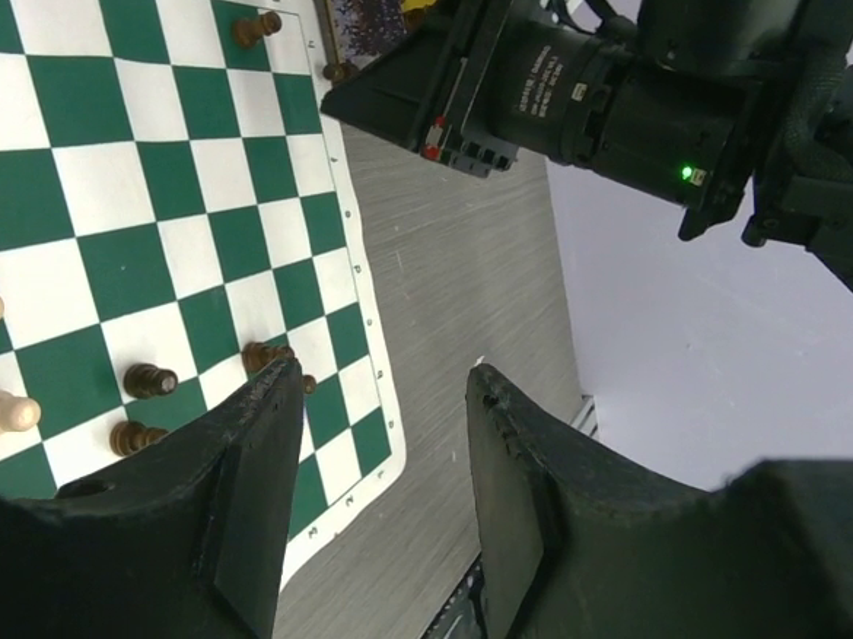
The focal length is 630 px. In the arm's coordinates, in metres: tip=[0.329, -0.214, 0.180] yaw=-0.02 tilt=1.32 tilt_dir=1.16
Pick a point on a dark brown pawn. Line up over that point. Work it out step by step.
Dark brown pawn: pixel (257, 26)
Where the gripper would land: (24, 396)
Offset right in the picture ~ 0.082 m
Offset up in the picture ~ 0.203 m
Picture right, in the arm's axes = (cos(yaw), sin(yaw)) = (cos(-0.02), sin(-0.02)) = (1.000, -0.020)
Picture up, in the arm's axes = (-sin(yaw), cos(yaw)) = (0.020, 1.000)
Move = offset right * picture right + offset up * picture up = 0.082 * (1.000, -0.020) + 0.203 * (0.020, 1.000) = (0.086, 0.201) m
Goal = tip + move = (0.329, -0.214) + (0.086, 0.201) = (0.415, -0.013) m
Length of the move = sqrt(0.086**2 + 0.201**2) = 0.219 m
Lined up already (within 0.02 m)? 0.219 >= 0.02, so no
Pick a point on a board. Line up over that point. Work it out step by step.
Board: pixel (131, 139)
Where the gripper would land: (24, 396)
Offset right in the picture ~ 0.029 m
Offset up in the picture ~ 0.119 m
Picture right, in the arm's axes = (cos(yaw), sin(yaw)) = (cos(-0.02), sin(-0.02)) = (1.000, -0.020)
Picture up, in the arm's axes = (-sin(yaw), cos(yaw)) = (0.020, 1.000)
Move = offset right * picture right + offset up * picture up = 0.029 * (1.000, -0.020) + 0.119 * (0.020, 1.000) = (0.031, 0.118) m
Goal = tip + move = (0.329, -0.214) + (0.031, 0.118) = (0.360, -0.096) m
Length of the move = sqrt(0.031**2 + 0.118**2) = 0.122 m
Lined up already (within 0.02 m)? 0.122 >= 0.02, so no
